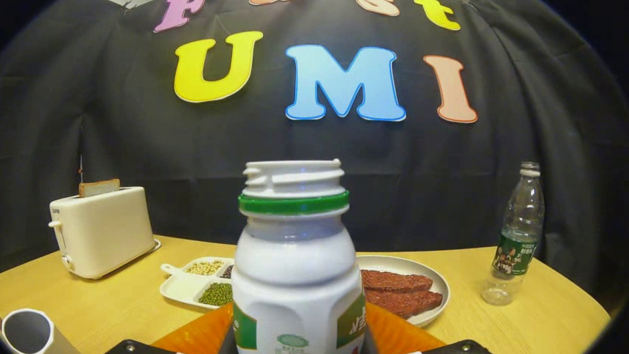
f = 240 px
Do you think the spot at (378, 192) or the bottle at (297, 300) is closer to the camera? the bottle at (297, 300)
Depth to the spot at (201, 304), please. 24.2 cm
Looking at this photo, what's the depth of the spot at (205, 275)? 33.0 cm
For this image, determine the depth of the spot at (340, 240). 8.8 cm
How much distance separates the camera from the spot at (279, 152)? 69.0 cm
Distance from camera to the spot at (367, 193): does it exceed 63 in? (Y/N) N
